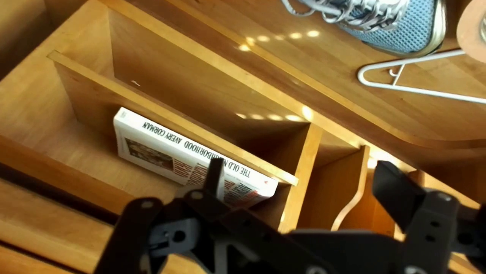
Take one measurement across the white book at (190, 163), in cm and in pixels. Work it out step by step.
Actual size: about 17.7 cm
Edges: (113, 128), (266, 199)
Size in the image = sqrt((266 - 113)^2 + (199 - 128)^2) = 169 px
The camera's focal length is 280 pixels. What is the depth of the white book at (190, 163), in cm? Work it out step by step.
Depth = focal length * actual size / size in the image = 280 * 17.7 / 169 = 29.3 cm
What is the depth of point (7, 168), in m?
0.219
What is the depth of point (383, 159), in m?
0.361
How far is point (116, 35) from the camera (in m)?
0.325
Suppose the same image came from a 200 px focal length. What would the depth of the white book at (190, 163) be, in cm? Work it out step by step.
Depth = focal length * actual size / size in the image = 200 * 17.7 / 169 = 20.9 cm
